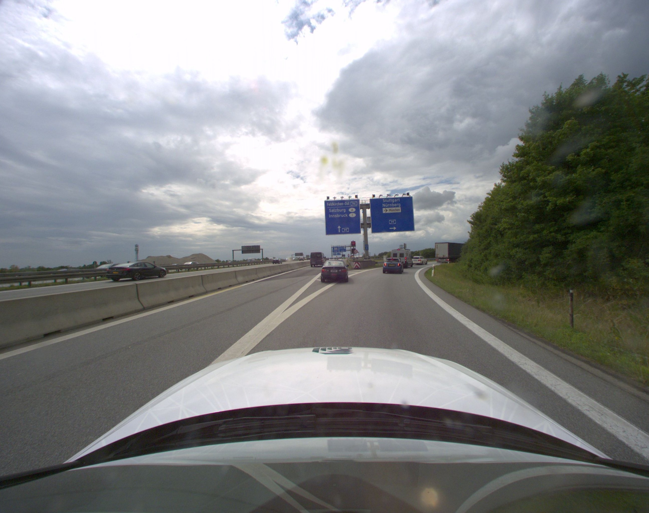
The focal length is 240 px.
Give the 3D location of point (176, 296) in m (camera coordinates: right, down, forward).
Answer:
(-5.68, 1.53, 9.07)

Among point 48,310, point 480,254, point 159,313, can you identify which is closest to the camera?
point 48,310

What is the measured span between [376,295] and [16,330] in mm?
9219

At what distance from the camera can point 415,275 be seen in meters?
20.5

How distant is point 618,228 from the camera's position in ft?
25.9

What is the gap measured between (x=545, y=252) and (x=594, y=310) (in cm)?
411

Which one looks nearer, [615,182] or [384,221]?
[615,182]

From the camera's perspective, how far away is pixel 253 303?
26.8 feet

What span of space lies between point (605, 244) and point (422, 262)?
33.5 m

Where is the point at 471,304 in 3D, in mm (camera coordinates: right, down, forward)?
(4429, 1519, 7569)

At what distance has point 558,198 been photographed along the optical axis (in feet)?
31.0

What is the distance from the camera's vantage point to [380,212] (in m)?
39.4

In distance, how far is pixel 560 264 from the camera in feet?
34.2

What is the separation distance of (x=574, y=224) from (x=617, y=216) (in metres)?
1.38

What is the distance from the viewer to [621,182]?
8263mm

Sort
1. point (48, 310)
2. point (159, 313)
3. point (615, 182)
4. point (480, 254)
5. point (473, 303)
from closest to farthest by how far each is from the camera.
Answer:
point (48, 310) → point (159, 313) → point (473, 303) → point (615, 182) → point (480, 254)

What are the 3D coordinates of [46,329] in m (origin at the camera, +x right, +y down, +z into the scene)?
(-5.80, 1.51, 4.99)

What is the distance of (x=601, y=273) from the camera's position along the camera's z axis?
8.28 m

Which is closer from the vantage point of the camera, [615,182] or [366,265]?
[615,182]

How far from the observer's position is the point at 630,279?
7.29 meters

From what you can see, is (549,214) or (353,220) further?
(353,220)

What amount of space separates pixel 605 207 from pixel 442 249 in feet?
134

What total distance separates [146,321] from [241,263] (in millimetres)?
43873
